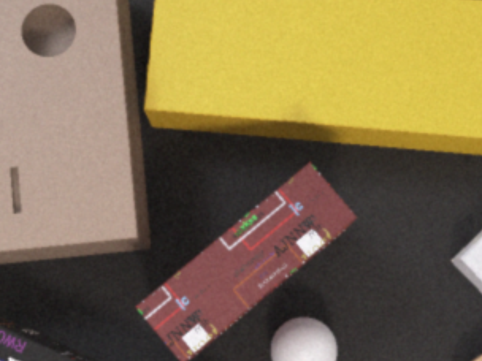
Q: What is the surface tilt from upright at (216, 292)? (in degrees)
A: 90 degrees
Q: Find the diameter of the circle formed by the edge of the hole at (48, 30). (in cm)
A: 3.3 cm
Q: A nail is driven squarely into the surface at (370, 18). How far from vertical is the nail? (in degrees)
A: 0 degrees
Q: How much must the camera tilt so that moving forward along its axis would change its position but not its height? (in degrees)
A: 81 degrees
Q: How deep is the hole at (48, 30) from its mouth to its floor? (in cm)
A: 2.0 cm
